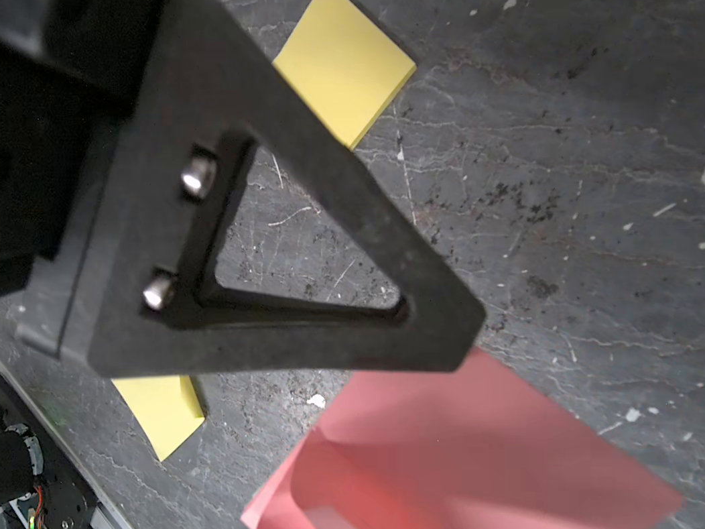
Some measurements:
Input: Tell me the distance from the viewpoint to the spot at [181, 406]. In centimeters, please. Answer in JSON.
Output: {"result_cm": 31.1}
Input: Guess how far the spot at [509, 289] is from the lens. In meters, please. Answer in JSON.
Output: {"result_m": 0.234}
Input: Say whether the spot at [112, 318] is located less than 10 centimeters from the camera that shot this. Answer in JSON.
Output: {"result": true}
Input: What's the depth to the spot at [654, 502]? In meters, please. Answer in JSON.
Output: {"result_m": 0.107}
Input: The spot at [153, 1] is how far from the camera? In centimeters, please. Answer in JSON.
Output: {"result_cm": 6.9}
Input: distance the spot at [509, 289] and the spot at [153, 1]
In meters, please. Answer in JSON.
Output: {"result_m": 0.202}
